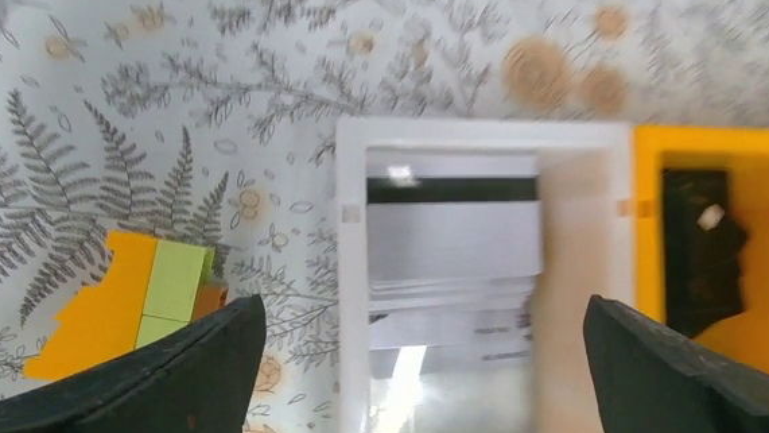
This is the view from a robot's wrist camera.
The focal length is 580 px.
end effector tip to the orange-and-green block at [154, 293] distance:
0.14 meters
